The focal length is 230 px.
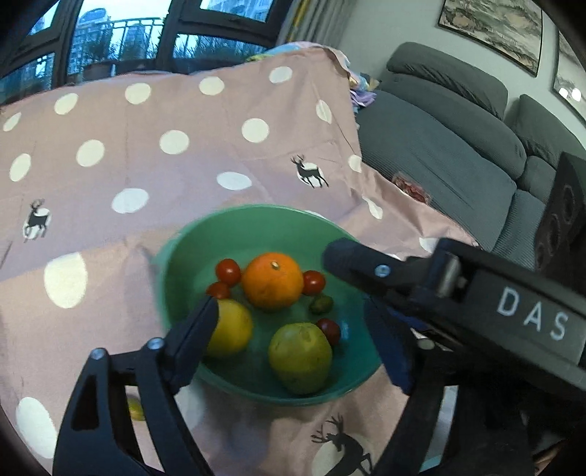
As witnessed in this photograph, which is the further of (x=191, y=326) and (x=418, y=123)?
(x=418, y=123)

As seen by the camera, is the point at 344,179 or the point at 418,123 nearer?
the point at 344,179

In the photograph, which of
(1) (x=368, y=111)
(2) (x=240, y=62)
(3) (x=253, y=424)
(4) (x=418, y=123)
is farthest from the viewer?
(2) (x=240, y=62)

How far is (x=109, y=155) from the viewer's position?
0.312m

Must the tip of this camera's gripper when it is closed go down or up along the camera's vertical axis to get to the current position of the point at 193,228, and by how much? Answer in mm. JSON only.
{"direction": "up", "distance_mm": 46}

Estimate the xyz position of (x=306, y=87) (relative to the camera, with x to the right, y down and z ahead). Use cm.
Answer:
(3.3, -39.9, 49.1)

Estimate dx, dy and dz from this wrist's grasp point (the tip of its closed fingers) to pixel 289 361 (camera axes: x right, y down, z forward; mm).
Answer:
(-3, 57, 23)

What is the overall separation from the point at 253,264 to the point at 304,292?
72 millimetres

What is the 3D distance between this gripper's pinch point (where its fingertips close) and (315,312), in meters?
0.119

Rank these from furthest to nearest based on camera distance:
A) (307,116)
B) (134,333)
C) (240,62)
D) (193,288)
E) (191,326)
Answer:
1. (240,62)
2. (307,116)
3. (193,288)
4. (134,333)
5. (191,326)

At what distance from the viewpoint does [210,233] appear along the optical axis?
0.214m

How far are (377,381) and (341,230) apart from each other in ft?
0.567

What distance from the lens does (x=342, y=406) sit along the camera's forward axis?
0.534ft

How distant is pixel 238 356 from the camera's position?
182 mm

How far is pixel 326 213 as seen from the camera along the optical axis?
43.6 cm

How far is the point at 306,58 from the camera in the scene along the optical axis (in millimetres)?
486

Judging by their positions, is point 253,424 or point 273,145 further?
point 273,145

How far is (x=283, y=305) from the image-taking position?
21.3cm

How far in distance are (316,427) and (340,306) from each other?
139 millimetres

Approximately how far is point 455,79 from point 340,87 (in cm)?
52.6

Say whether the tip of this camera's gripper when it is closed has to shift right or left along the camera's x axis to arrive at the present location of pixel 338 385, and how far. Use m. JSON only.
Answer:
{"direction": "right", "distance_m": 0.036}

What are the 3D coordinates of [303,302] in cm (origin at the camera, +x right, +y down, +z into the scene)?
(1.1, 7.1, 25.0)

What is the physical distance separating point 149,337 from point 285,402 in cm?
12.5

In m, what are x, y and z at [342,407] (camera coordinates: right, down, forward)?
(0.045, 0.154, 0.162)

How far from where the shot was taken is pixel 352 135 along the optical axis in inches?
23.02

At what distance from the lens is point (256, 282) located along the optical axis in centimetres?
20.8

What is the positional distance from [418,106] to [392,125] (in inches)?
7.17
